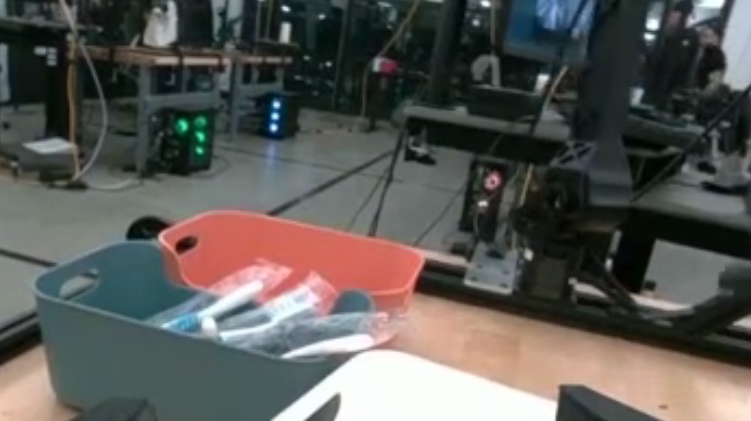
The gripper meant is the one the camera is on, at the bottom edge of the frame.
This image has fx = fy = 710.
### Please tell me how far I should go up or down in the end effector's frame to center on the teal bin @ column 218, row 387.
down 130 millimetres

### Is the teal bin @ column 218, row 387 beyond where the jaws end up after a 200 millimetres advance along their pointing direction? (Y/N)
Y

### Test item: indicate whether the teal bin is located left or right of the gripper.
left

